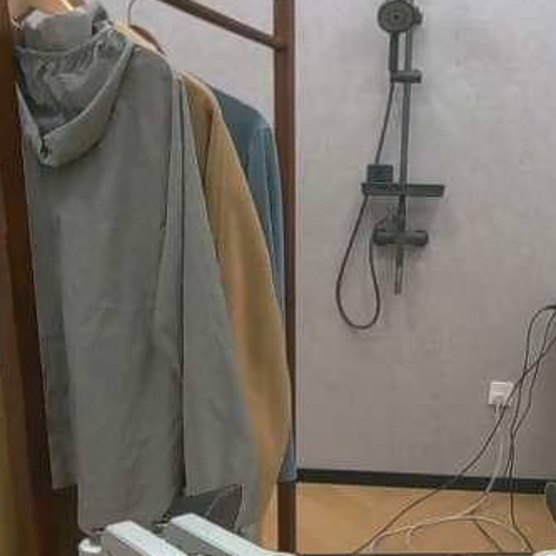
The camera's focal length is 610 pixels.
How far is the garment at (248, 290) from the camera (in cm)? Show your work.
Physical span ≈ 43.9 cm
Opposite edges: (214, 98), (280, 469)
Apparent span = √((280 − 214)² + (469 − 98)²) = 377 px
Depth = focal length × physical span ÷ apparent span = 610 × 43.9 ÷ 377 = 71.0 cm
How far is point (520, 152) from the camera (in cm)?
193.3
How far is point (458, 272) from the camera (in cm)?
202.5
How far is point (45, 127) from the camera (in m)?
0.645
